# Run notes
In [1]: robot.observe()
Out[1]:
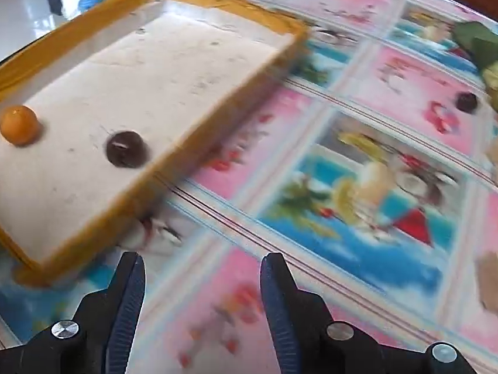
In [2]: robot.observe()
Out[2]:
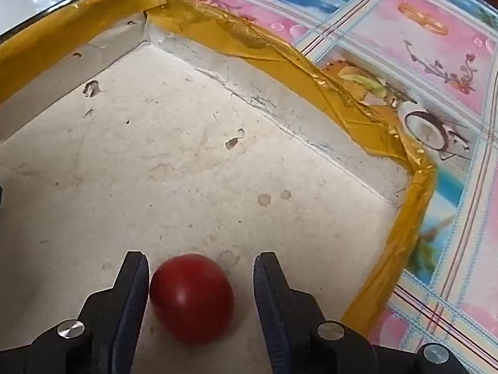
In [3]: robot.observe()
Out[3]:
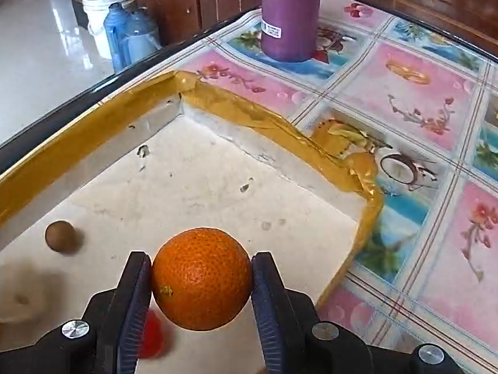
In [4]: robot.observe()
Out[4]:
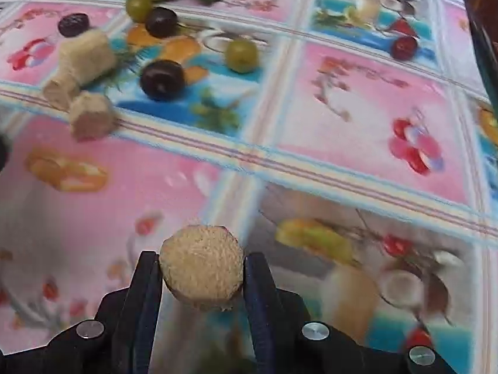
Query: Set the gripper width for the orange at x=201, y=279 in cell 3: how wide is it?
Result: 0.030 metres.
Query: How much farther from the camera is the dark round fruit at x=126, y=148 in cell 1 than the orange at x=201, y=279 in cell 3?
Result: 0.134 metres.
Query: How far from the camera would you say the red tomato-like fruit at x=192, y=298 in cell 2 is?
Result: 0.113 metres.
